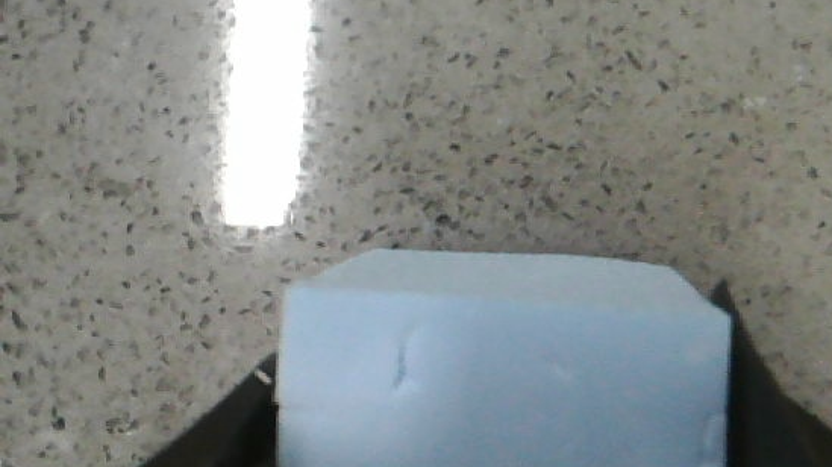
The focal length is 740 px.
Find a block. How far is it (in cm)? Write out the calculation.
Position in the image: (500, 416)
Endpoints: (279, 414), (725, 414)
Size in the image = 725 − 279 = 446 px
Real size ≈ 5.7 cm
Depth = focal length × real size / size in the image = 740 × 5.7 / 446 = 9.5 cm
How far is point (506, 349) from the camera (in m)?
0.097
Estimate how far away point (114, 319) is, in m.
0.152
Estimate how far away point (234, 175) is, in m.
0.152
